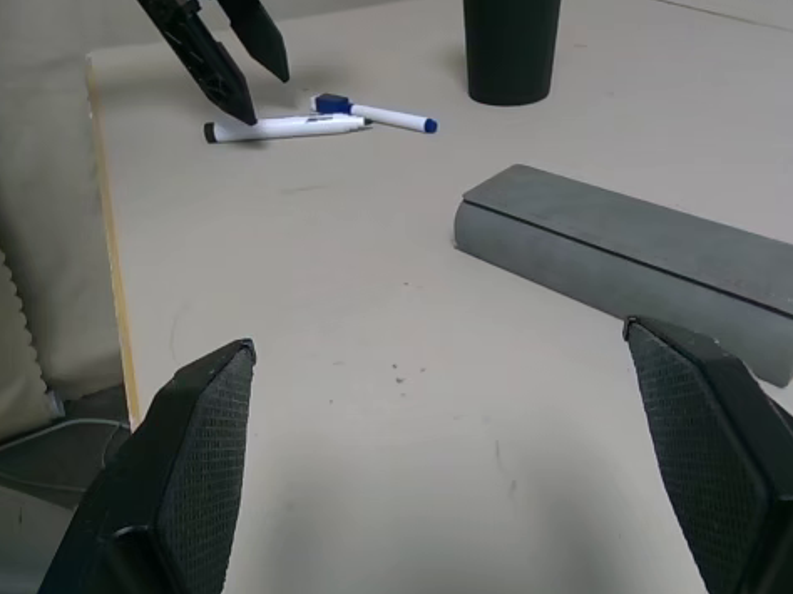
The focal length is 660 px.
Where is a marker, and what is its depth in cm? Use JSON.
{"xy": [330, 122], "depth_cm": 42.7}
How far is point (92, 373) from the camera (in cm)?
120.0
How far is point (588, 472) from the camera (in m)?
0.205
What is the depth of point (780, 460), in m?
0.082
